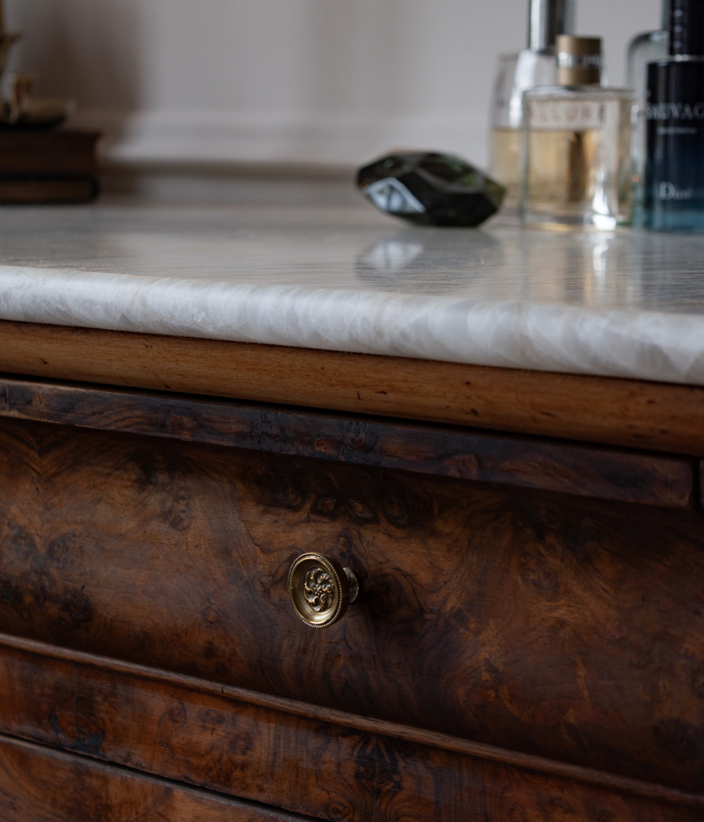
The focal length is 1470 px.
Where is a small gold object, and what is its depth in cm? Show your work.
Location: (320, 589)
Opposite edges: (305, 554), (334, 622)
Size in the image = √((334 - 305)² + (622 - 554)²) = 74 px
Physical size ≈ 2.8 cm
Distance from the camera = focal length × physical size / size in the image = 1470 × 2.8 / 74 = 55.6 cm
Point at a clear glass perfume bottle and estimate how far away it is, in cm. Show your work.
Location: (577, 145)
Opposite edges: (574, 227), (579, 38)
Size in the image = √((579 - 574)² + (227 - 38)²) = 189 px
Physical size ≈ 10.0 cm
Distance from the camera = focal length × physical size / size in the image = 1470 × 10.0 / 189 = 77.8 cm
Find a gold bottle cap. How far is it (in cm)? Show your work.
Location: (578, 60)
Opposite edges: (577, 37), (580, 85)
Size in the image = √((580 - 577)² + (85 - 37)²) = 48 px
Physical size ≈ 2.5 cm
Distance from the camera = focal length × physical size / size in the image = 1470 × 2.5 / 48 = 76.6 cm
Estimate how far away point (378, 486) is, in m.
0.551
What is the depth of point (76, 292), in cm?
56.5
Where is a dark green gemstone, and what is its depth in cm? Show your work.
Location: (431, 190)
Opposite edges: (358, 177), (501, 200)
Size in the image = √((501 - 358)² + (200 - 177)²) = 145 px
Physical size ≈ 7.8 cm
Distance from the camera = focal length × physical size / size in the image = 1470 × 7.8 / 145 = 79.1 cm
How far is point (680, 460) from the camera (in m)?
0.504
